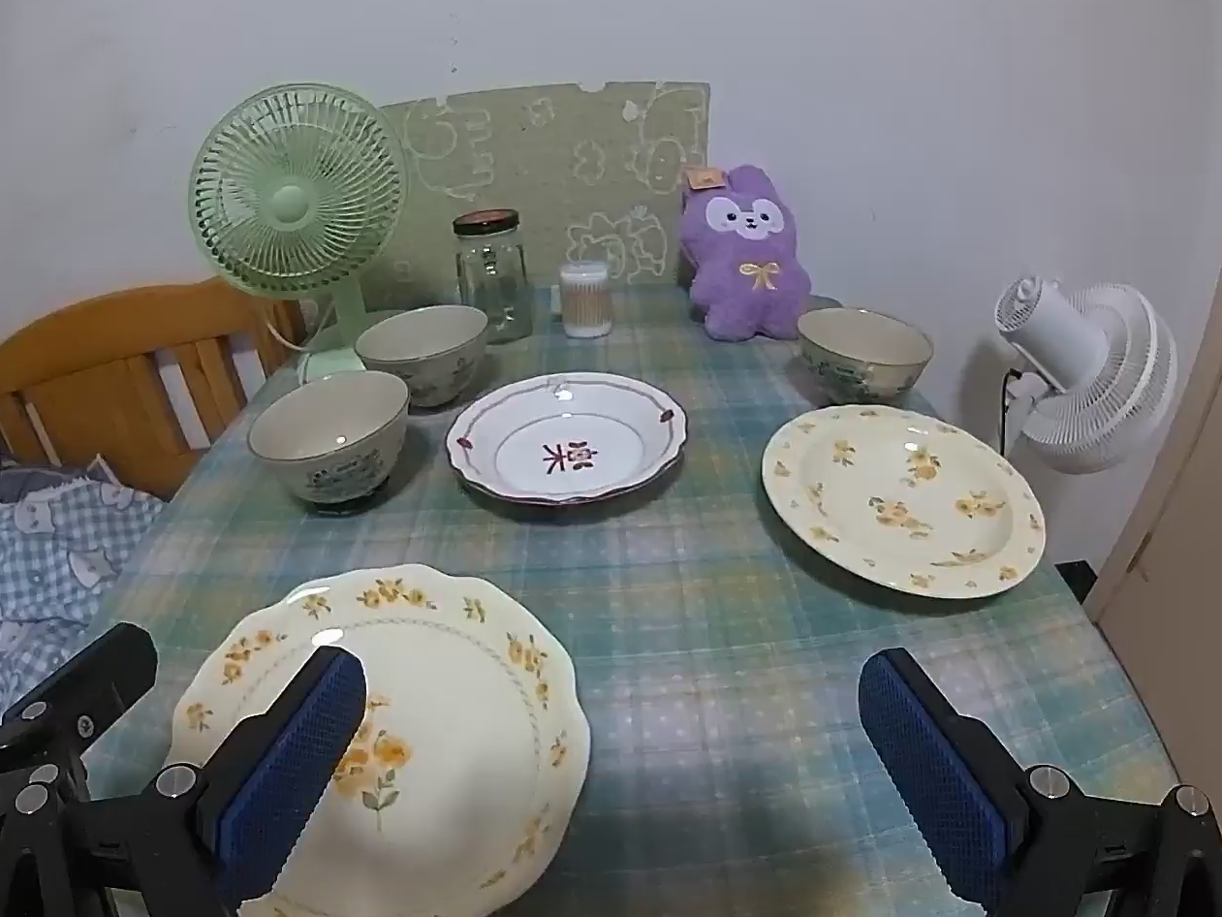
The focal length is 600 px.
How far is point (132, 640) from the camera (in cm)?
11.1
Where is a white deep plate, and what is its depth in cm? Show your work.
Pixel: (563, 436)
Endpoints: (448, 439), (684, 439)
Apparent size = 684 - 448 = 236 px
True size ≈ 17.1 cm
Depth = focal length · true size / apparent size = 600 · 17.1 / 236 = 43.5 cm
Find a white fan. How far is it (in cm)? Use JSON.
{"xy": [1101, 353], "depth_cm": 56.9}
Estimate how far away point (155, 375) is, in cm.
74.6
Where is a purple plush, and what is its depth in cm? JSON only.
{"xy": [740, 231], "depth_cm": 59.5}
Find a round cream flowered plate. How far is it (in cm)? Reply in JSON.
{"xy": [445, 808], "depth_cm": 23.0}
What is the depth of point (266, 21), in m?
0.48
